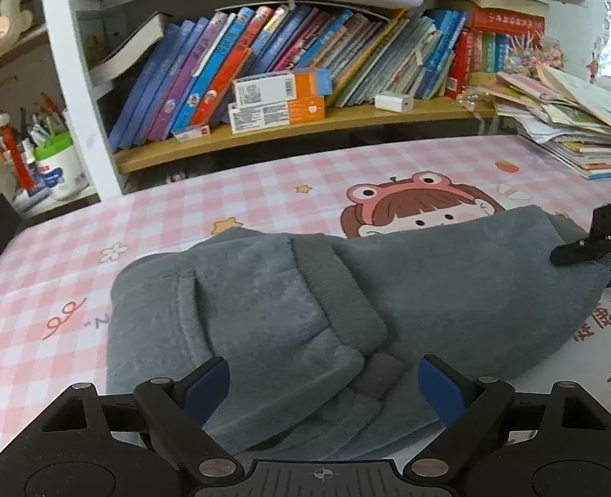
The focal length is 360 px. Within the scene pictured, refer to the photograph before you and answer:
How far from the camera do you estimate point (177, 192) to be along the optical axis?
0.48m

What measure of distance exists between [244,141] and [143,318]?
0.38m

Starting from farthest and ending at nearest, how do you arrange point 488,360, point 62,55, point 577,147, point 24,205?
point 24,205, point 577,147, point 62,55, point 488,360

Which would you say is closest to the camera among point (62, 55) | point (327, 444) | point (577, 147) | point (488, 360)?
point (327, 444)

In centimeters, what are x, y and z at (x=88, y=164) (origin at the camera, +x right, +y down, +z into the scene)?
(-32.4, -12.9, 46.1)

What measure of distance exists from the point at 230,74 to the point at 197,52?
6.6cm

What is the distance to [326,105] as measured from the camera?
1.927 feet

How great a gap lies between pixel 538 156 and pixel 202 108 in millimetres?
561

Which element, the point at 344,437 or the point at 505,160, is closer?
the point at 344,437

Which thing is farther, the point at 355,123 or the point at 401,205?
the point at 355,123

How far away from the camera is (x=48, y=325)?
0.30 m

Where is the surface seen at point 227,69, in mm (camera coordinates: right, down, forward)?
(-125, -284, 516)

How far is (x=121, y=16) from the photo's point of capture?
55.2 centimetres

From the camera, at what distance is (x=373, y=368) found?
7.88 inches

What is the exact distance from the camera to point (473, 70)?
644 millimetres

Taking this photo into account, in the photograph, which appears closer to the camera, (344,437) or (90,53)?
(344,437)

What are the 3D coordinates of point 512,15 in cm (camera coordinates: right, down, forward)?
(41.2, -49.0, 53.9)

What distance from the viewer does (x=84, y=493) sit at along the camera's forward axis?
0.04 m

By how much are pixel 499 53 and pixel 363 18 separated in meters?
0.35

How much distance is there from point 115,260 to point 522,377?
411 millimetres

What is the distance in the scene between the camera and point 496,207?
38.3 centimetres

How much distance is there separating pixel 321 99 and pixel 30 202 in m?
0.56

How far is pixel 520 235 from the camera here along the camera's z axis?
0.914ft
